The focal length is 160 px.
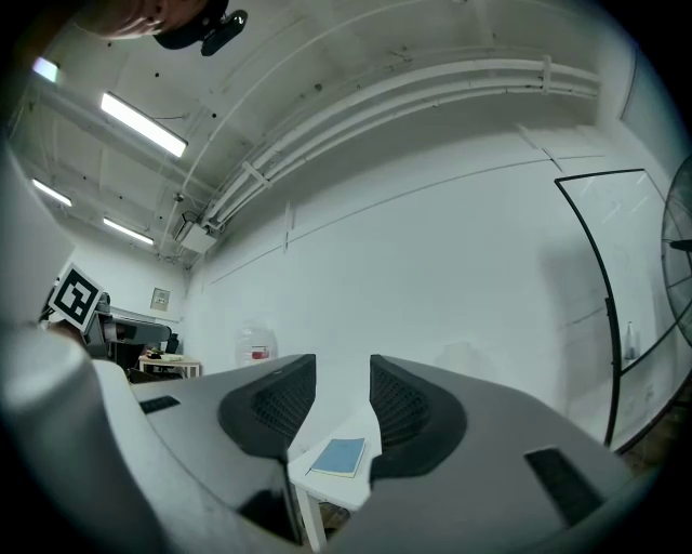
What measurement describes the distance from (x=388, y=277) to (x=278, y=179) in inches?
62.61

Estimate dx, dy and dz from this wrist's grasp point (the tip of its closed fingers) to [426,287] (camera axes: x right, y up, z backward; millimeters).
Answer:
(484, -20, -779)

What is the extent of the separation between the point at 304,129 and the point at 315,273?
1280 mm

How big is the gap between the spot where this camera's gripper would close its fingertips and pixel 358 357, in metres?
0.951

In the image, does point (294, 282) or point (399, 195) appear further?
point (294, 282)

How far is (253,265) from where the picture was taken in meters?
1.884

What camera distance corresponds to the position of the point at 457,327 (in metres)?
0.733

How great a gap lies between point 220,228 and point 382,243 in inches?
120.71

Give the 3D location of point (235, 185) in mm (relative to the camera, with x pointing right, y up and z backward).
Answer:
(-1273, 1043, -1564)

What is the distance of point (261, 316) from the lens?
59.36 inches

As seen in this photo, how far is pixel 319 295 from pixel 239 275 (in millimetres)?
1461

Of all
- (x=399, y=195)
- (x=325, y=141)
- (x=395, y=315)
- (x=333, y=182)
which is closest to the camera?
(x=395, y=315)

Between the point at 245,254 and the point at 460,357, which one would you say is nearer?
the point at 460,357

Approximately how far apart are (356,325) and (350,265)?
0.427 m

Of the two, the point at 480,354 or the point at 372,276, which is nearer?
the point at 480,354

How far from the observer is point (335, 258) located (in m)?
1.283

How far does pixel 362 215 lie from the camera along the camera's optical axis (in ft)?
4.253

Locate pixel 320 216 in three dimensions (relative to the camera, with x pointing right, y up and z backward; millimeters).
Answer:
(-233, 574, -1562)

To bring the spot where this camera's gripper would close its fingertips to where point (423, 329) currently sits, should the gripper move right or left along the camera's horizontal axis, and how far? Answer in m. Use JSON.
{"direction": "right", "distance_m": 0.440}

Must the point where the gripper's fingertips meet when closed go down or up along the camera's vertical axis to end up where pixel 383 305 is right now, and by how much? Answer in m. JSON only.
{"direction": "down", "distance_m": 0.137}

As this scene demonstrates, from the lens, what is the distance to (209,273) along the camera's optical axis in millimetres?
2784

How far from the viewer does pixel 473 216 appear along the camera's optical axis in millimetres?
860

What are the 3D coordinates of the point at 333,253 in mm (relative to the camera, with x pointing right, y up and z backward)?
(-85, 170, -1308)

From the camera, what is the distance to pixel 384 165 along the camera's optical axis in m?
1.401

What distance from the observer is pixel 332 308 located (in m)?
1.141

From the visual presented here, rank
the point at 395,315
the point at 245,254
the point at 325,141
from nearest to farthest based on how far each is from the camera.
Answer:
the point at 395,315 → the point at 325,141 → the point at 245,254

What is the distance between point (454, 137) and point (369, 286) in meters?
1.663
